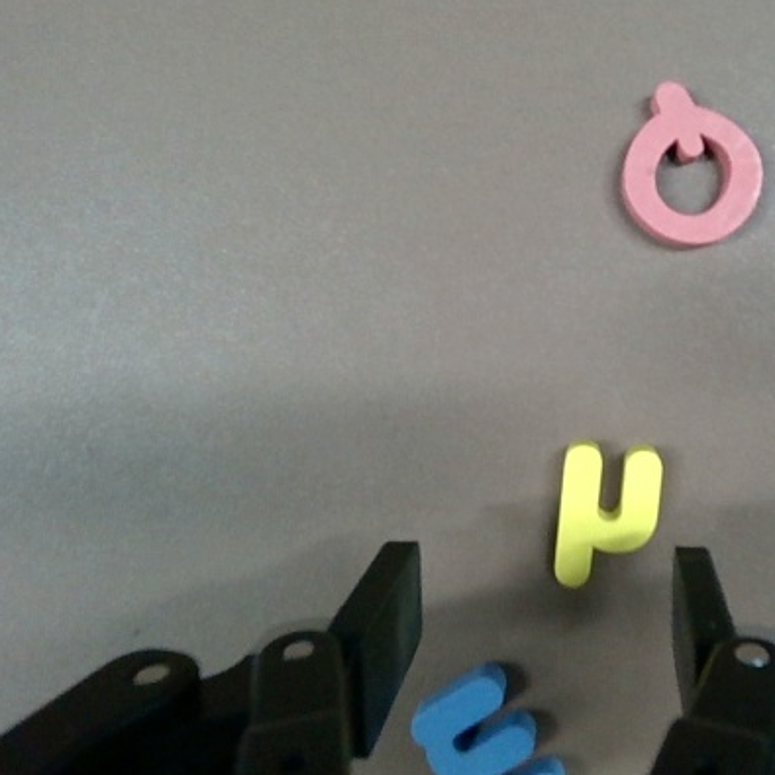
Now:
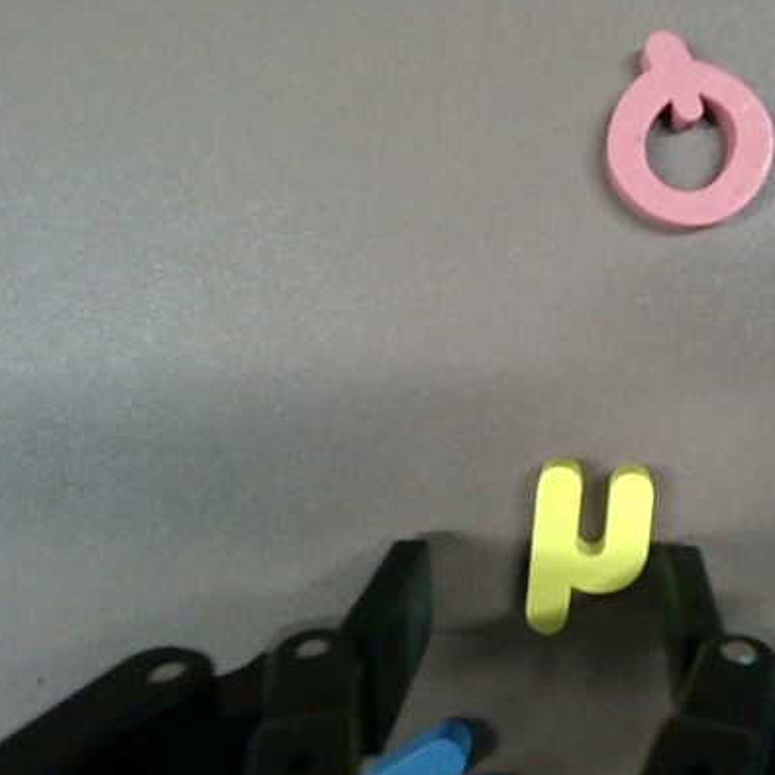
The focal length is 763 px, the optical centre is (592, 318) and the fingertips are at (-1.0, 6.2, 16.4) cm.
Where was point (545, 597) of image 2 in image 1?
[570, 557]
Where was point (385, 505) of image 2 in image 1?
[432, 481]
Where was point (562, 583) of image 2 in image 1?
[585, 545]
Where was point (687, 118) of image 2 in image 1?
[690, 154]
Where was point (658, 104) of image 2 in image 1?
[666, 143]
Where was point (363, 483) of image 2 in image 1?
[415, 462]
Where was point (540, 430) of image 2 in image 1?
[566, 415]
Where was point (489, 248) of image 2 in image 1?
[522, 262]
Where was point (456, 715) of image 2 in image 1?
[492, 658]
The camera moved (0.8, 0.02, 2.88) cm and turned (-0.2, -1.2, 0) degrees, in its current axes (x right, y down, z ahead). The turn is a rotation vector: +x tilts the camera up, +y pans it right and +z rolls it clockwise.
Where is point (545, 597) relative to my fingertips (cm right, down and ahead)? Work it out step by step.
Same point in image 1: (570, 557)
Lens distortion: small
Without the rotation = (570, 557) rotated by (0.2, 1.2, 0) degrees = (586, 554)
Disparity in y = 554 - 597 = -43 px
Pixels from centre = 554 - 318 = 236 px
Depth = (focal length · move down - pixels from centre · move ahead) / disparity = (763 · 0.02 - 236 · 2.88) / (-43) = (15.26 - 679.68) / (-43) = -664.42 / (-43) = 15.5 cm
Right of the camera = (x - centre x) · depth / focal length = (545 - 592) · 15.5 / 763 = -1.0 cm
Down from the camera = (y - centre y) · depth / focal length = (597 - 318) · 15.5 / 763 = 5.7 cm
Offset = (right, down, depth) - fingertips = (-1.0, 5.7, 15.5) - (-1.0, 6.2, 16.4) = (0.0, -0.5, -0.9) cm
Would the fingertips close on that exact spot? yes
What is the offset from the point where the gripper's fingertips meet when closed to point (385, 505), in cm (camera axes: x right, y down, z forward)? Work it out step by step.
Same point in image 1: (432, 481)
Lens distortion: small
Without the rotation = (432, 481) rotated by (0.2, 1.2, 0) degrees = (449, 478)
Disparity in x = 449 - 385 = 64 px
Pixels from centre = 449 - 592 = -143 px
Depth = (focal length · move right - pixels from centre · move ahead) / disparity = (763 · 0.8 - (-143) · 2.88) / 64 = (610.4 - (-411.84)) / 64 = 1022.24 / 64 = 16.0 cm
Right of the camera = (x - centre x) · depth / focal length = (385 - 592) · 16.0 / 763 = -4.3 cm
Down from the camera = (y - centre y) · depth / focal length = (505 - 318) · 16.0 / 763 = 3.9 cm
Offset = (right, down, depth) - fingertips = (-4.3, 3.9, 16.0) - (-1.0, 6.2, 16.4) = (-3.3, -2.3, -0.4) cm
Would the fingertips close on that exact spot? no
